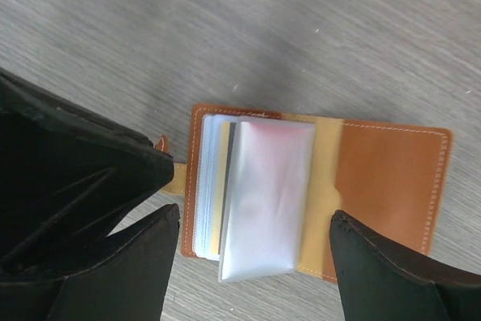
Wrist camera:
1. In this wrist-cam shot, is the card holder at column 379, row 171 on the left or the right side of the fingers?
right
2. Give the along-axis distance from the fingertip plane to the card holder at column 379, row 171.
3.7 centimeters
